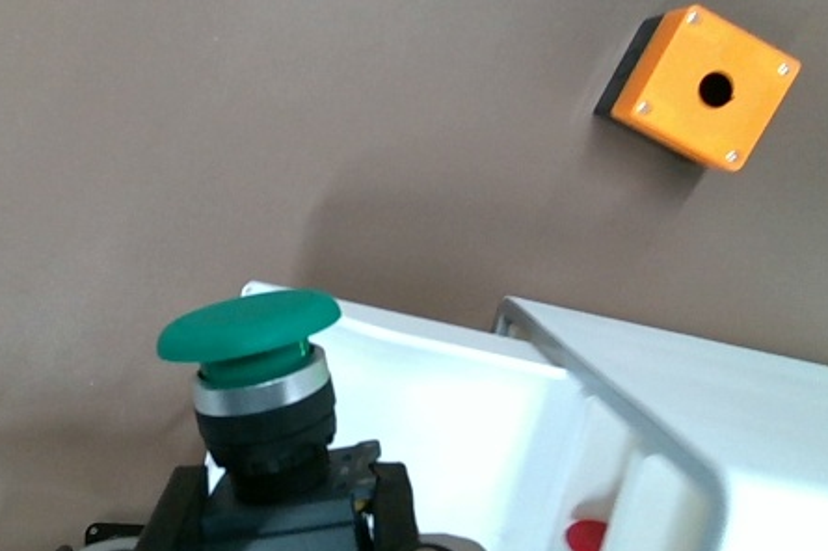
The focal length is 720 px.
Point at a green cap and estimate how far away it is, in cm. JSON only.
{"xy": [246, 339], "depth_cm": 14.1}
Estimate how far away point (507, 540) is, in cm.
46.8
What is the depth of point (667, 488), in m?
0.284
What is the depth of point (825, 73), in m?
0.484
